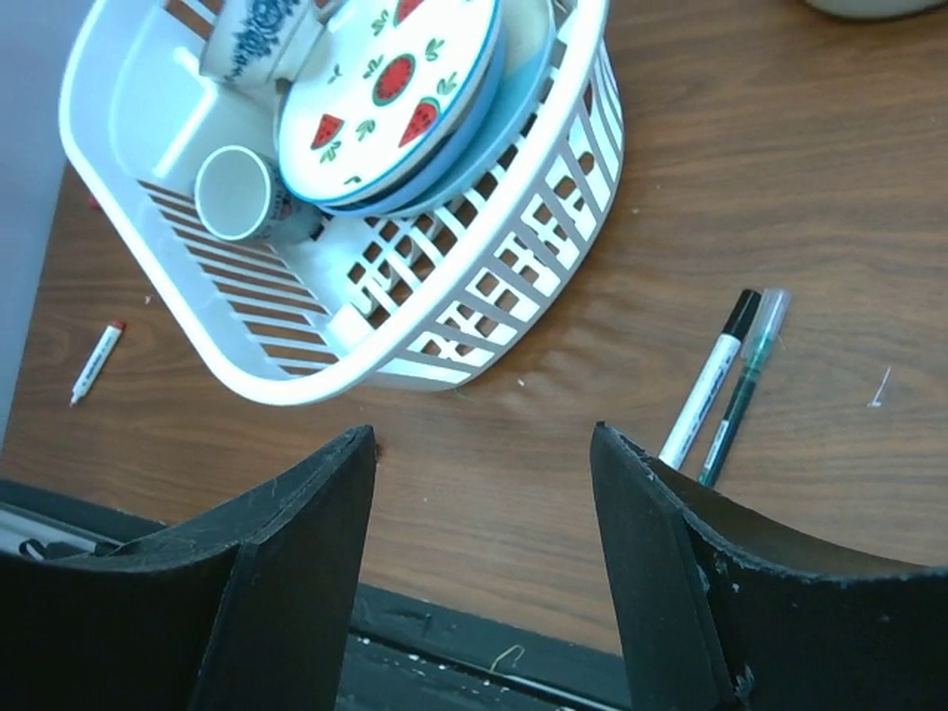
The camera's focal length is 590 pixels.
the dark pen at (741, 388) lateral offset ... 15.0 cm to the right
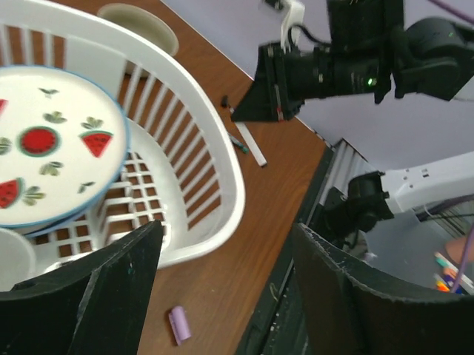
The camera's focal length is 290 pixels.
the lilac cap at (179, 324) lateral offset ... 7.0 cm to the left
